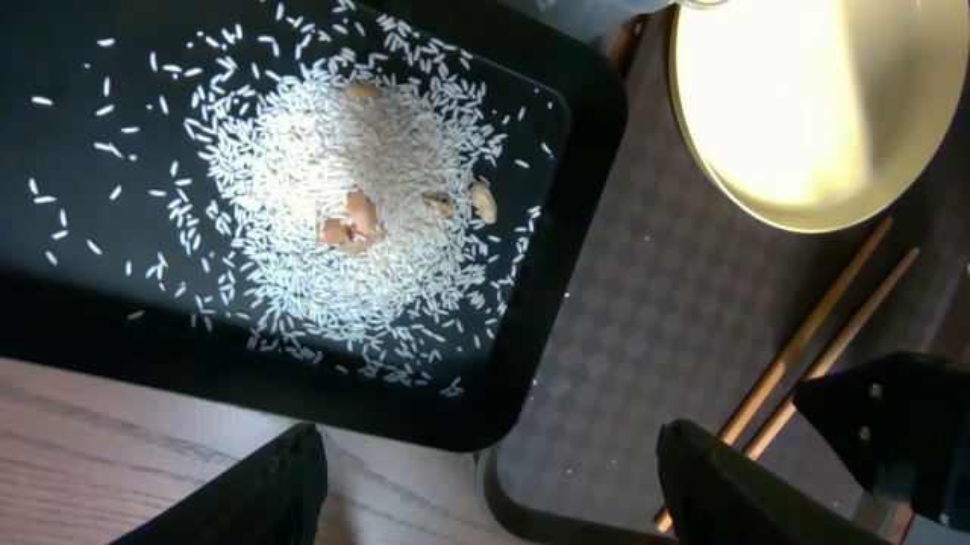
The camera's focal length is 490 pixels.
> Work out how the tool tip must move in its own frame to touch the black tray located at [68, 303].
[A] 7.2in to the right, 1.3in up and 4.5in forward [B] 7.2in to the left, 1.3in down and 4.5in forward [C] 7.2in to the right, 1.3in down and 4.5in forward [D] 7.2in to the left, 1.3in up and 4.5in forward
B
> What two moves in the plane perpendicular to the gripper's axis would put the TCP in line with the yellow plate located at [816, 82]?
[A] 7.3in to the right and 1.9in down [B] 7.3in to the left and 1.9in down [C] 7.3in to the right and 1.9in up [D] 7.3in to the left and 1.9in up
C
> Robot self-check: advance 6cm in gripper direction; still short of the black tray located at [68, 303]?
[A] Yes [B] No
A
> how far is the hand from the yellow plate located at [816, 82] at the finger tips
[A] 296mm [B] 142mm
A
